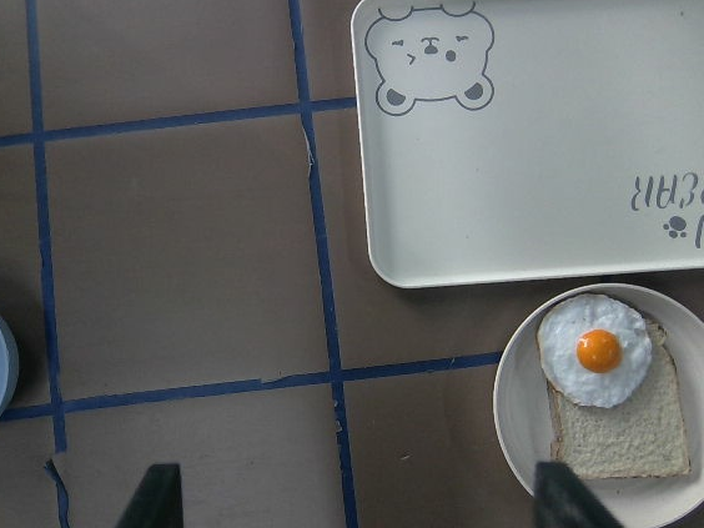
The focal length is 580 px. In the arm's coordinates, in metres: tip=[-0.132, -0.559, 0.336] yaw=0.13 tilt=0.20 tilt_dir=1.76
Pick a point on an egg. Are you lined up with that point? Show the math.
Egg: at (594, 343)
Where the gripper would land: (328, 372)
Gap right in the image ≈ 0.212 m
Gap up in the image ≈ 0.023 m
Image right, in the arm's axes = (cos(yaw), sin(yaw)) = (cos(0.13), sin(0.13)) = (0.992, 0.130)
Image up, in the arm's axes = (-sin(yaw), cos(yaw)) = (-0.130, 0.992)
Move = gap right × image right + gap up × image up = 0.212 × (0.992, 0.130) + 0.023 × (-0.130, 0.992) = (0.207, 0.050) m
Goal = tip + move = (-0.132, -0.559) + (0.207, 0.050) = (0.075, -0.509) m
Length of the move = √(0.207² + 0.050²) = 0.213 m
Lined up (within 0.02 m)? 0.213 ≥ 0.02, so no
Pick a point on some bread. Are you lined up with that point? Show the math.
Bread: at (635, 437)
Where the gripper would land: (328, 372)
Gap right in the image ≈ 0.249 m
Gap up in the image ≈ -0.054 m
Image right, in the arm's axes = (cos(yaw), sin(yaw)) = (cos(0.13), sin(0.13)) = (0.992, 0.130)
Image up, in the arm's axes = (-sin(yaw), cos(yaw)) = (-0.130, 0.992)
Move = gap right × image right + gap up × image up = 0.249 × (0.992, 0.130) + (-0.054) × (-0.130, 0.992) = (0.254, -0.021) m
Goal = tip + move = (-0.132, -0.559) + (0.254, -0.021) = (0.122, -0.580) m
Length of the move = √(0.254² + (-0.021)²) = 0.255 m
Lined up (within 0.02 m)? 0.255 ≥ 0.02, so no
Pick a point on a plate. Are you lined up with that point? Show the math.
Plate: at (647, 504)
Where the gripper would land: (328, 372)
Gap right in the image ≈ 0.258 m
Gap up in the image ≈ -0.109 m
Image right, in the arm's axes = (cos(yaw), sin(yaw)) = (cos(0.13), sin(0.13)) = (0.992, 0.130)
Image up, in the arm's axes = (-sin(yaw), cos(yaw)) = (-0.130, 0.992)
Move = gap right × image right + gap up × image up = 0.258 × (0.992, 0.130) + (-0.109) × (-0.130, 0.992) = (0.270, -0.075) m
Goal = tip + move = (-0.132, -0.559) + (0.270, -0.075) = (0.138, -0.634) m
Length of the move = √(0.270² + (-0.075)²) = 0.280 m
Lined up (within 0.02 m)? 0.280 ≥ 0.02, so no
